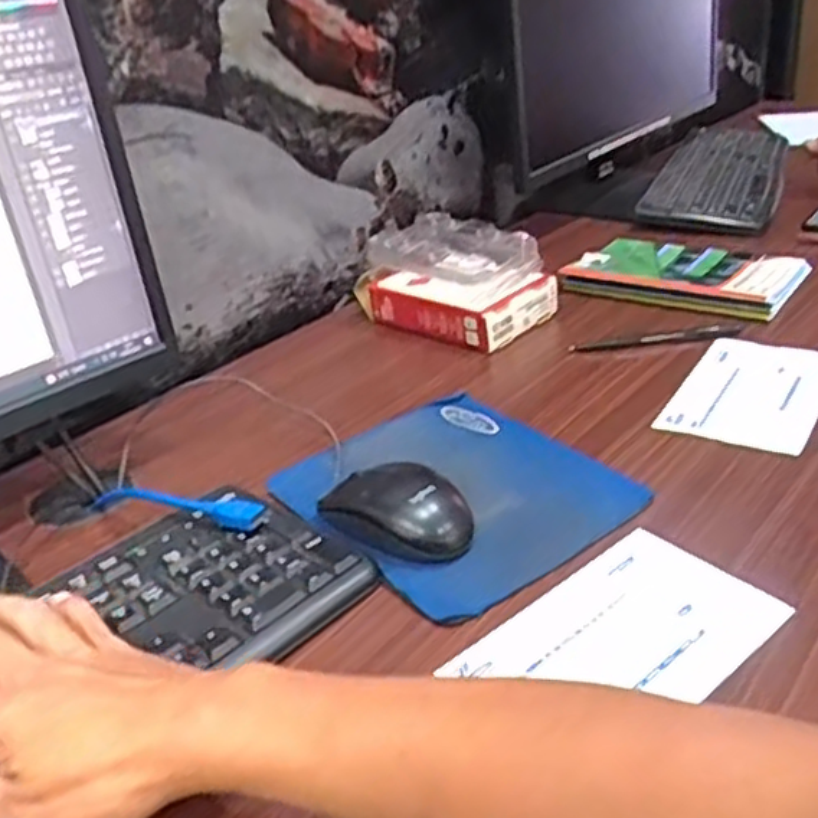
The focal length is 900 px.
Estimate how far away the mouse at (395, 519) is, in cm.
55.0
